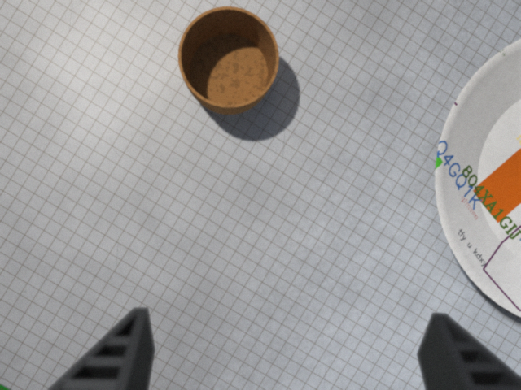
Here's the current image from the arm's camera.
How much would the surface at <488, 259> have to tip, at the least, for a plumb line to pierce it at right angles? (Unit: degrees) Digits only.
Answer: 24
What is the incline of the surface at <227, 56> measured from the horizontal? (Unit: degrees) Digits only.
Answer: 0
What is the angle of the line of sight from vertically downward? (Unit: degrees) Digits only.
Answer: 4
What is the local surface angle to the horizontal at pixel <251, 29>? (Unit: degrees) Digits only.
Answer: 88
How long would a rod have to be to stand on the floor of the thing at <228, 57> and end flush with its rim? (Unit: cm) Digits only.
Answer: 4.1
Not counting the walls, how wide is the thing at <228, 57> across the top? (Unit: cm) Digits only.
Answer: 5.7
